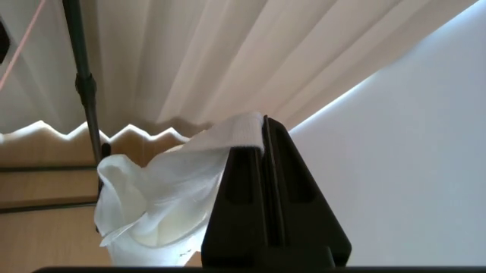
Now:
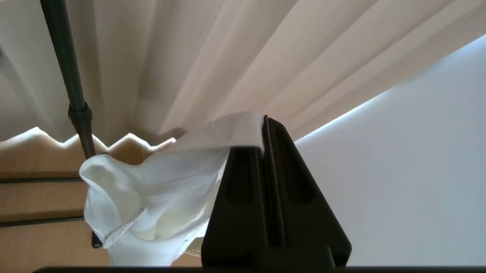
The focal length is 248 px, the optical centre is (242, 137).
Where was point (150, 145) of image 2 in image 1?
[150, 135]
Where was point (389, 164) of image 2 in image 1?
[379, 144]
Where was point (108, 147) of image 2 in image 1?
[109, 138]
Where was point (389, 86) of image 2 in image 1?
[377, 68]
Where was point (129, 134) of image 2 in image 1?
[129, 125]
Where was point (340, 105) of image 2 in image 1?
[331, 89]
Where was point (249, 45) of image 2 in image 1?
[239, 29]
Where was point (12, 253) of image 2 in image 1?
[21, 238]
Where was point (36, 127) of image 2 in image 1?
[41, 121]
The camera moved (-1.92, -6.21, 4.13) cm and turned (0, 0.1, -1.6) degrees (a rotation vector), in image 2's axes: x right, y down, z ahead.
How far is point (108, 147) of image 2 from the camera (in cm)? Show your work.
Match in image 1: (109, 138)
Lens distortion: small
Without the rotation = (109, 138) rotated by (0, -0.1, 1.6) degrees = (108, 134)
Parallax in y = 134 − 147 = -13 px
Pixels from centre = 134 − 137 = -3 px
Depth = (focal length × move down − pixels from centre × move ahead) / parallax = (248 × (-6.21) − (-3) × 4.13) / (-13) = (-1540.08 − (-12.39)) / (-13) = -1527.69 / (-13) = 117.5 cm
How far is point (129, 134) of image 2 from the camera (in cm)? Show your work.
Match in image 1: (129, 125)
Lens distortion: small
Without the rotation = (129, 125) rotated by (0, -0.1, 1.6) degrees = (129, 122)
Parallax in y = 122 − 134 = -12 px
Pixels from centre = 122 − 137 = -15 px
Depth = (focal length × move down − pixels from centre × move ahead) / parallax = (248 × (-6.21) − (-15) × 4.13) / (-12) = (-1540.08 − (-61.95)) / (-12) = -1478.13 / (-12) = 123.2 cm
